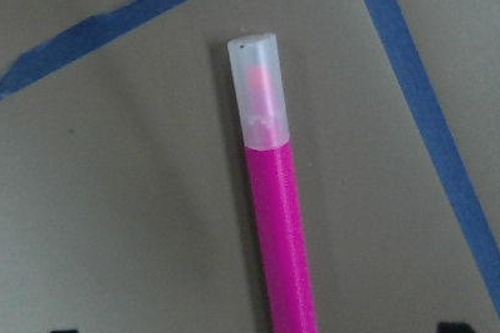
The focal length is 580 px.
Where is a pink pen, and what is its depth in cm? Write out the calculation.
Position in the image: (254, 53)
Edges: (256, 217), (300, 210)
Size in the image = sqrt((300 - 256)^2 + (217 - 210)^2) = 45 px
Physical size: about 1.5 cm
Depth = focal length * physical size / size in the image = 580 * 1.5 / 45 = 19.3 cm
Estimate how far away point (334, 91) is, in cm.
19.8
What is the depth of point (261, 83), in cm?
18.6
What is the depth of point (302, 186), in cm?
20.7
